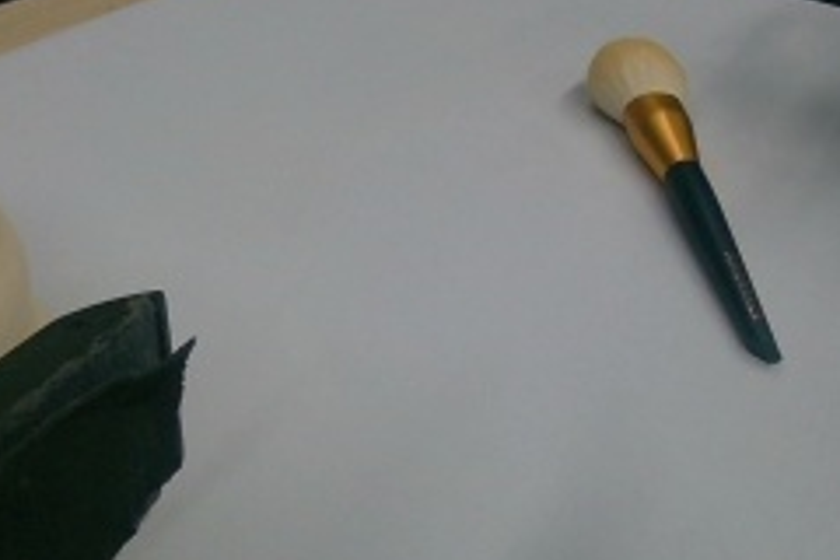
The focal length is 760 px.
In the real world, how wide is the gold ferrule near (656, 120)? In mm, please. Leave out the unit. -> 26
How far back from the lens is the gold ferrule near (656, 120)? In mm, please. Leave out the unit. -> 329
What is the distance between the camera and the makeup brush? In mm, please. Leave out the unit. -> 345
